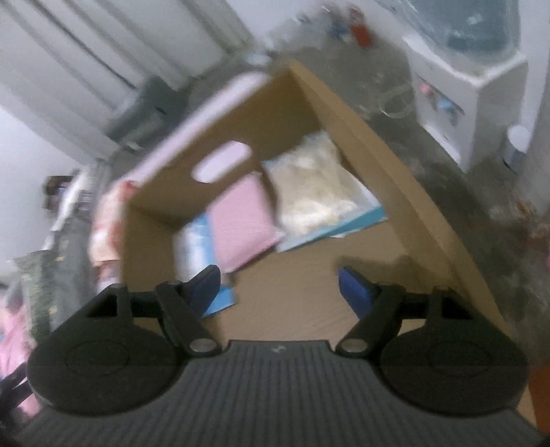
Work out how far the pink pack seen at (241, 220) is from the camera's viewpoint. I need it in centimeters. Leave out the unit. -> 29.0
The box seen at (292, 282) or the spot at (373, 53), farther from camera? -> spot at (373, 53)
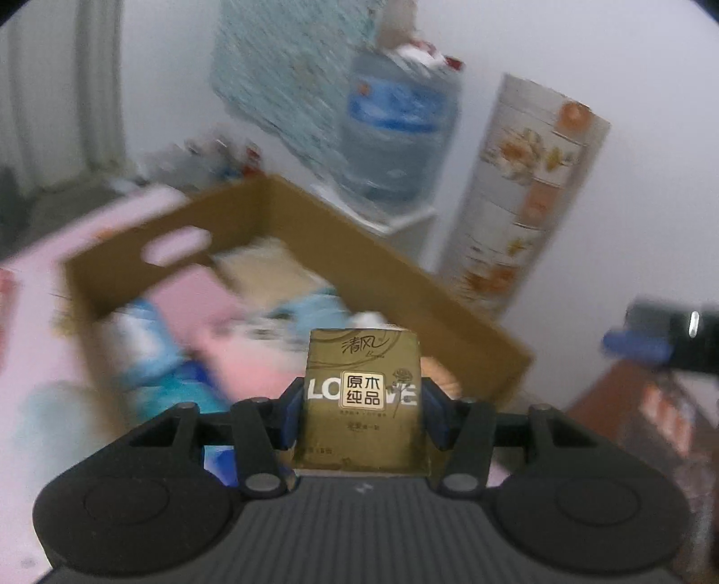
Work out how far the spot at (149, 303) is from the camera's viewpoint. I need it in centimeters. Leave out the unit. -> 33.5
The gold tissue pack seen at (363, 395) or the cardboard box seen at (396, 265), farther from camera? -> cardboard box
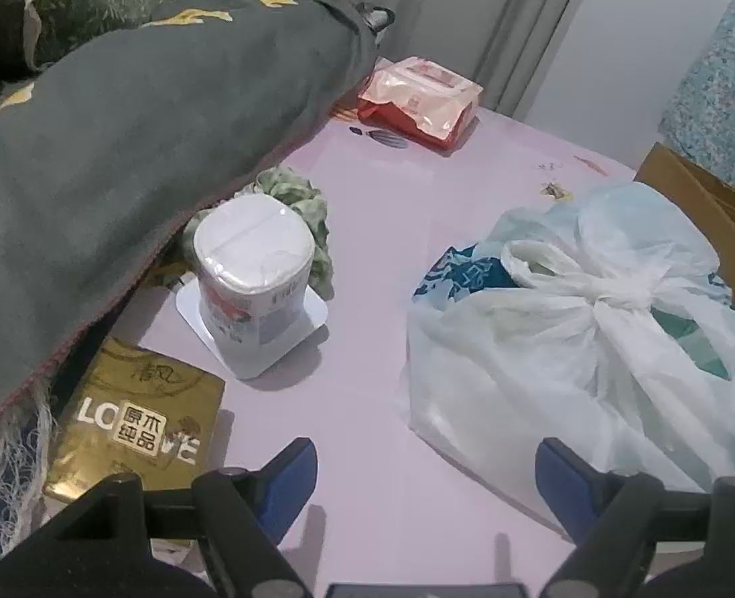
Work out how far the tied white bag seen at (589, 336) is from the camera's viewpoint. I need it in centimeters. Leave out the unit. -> 21.3
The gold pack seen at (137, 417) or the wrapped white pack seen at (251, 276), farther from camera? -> wrapped white pack
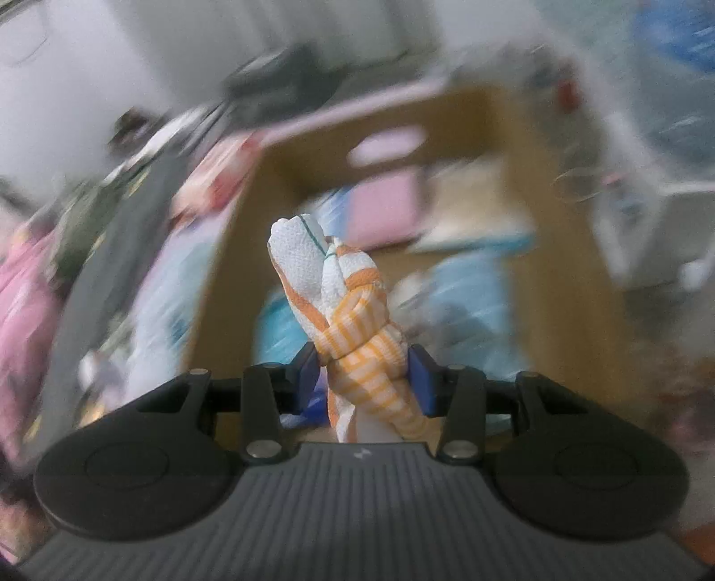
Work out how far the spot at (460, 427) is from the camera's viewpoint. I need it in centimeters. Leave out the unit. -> 6.5
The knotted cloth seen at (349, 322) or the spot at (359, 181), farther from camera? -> spot at (359, 181)
